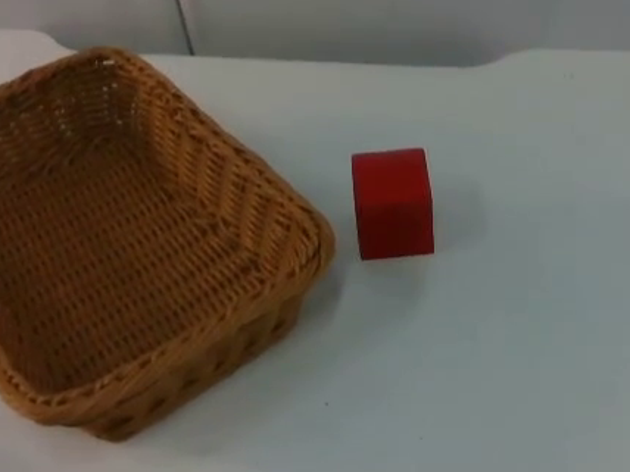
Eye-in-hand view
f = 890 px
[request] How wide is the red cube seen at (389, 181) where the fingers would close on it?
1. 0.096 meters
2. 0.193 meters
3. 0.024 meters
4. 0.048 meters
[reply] 4
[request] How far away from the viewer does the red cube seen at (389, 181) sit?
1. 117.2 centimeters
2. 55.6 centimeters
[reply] 2
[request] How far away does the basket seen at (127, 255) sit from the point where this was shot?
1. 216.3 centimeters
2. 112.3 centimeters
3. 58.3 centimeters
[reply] 3
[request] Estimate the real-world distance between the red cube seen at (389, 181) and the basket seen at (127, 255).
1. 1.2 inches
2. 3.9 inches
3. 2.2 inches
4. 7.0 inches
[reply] 4
